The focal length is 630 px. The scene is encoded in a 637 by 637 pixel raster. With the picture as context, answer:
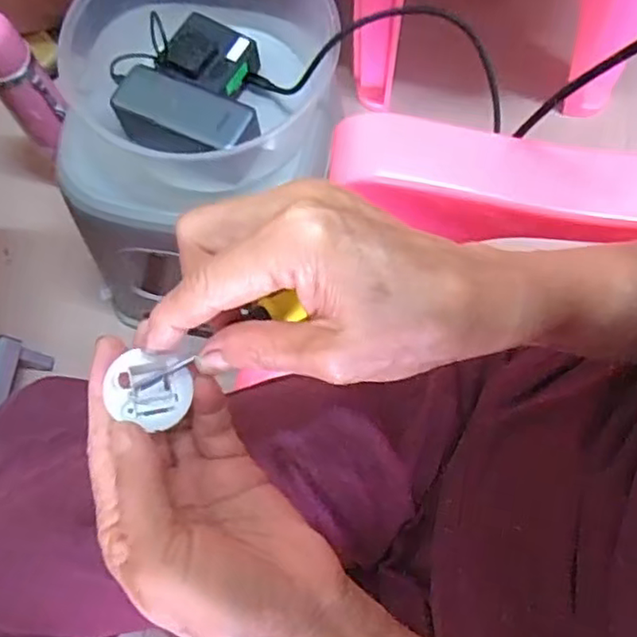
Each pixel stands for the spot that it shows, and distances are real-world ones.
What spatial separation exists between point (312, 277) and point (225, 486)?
104 millimetres

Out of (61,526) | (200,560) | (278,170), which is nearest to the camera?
(200,560)

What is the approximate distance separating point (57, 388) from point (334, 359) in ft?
0.953

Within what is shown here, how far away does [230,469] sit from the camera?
0.863 feet

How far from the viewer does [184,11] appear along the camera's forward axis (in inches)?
27.48

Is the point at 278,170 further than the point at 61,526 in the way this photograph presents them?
Yes

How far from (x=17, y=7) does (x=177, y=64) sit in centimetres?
53.4

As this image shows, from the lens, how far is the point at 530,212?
0.382 metres

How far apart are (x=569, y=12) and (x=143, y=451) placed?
87.0 cm

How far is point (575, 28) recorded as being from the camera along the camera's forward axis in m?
0.881

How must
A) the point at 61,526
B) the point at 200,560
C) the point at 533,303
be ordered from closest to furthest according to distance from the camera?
the point at 200,560, the point at 533,303, the point at 61,526

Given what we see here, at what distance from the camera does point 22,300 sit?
0.912m

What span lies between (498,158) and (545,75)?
2.193 feet

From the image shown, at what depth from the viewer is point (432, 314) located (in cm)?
21.6

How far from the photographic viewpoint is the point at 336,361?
0.218 metres

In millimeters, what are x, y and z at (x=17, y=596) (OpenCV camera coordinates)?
(-153, 143, 319)

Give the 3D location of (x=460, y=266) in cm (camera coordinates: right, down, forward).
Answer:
(5.0, -1.8, 22.5)

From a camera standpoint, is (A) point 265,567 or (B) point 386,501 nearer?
(A) point 265,567

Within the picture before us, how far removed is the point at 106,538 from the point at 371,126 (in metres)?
0.267

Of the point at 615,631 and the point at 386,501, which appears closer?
the point at 615,631

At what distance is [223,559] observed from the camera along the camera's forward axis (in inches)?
8.40

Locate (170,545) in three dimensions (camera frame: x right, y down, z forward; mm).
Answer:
(-50, 78, 213)

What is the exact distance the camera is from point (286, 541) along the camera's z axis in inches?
9.25
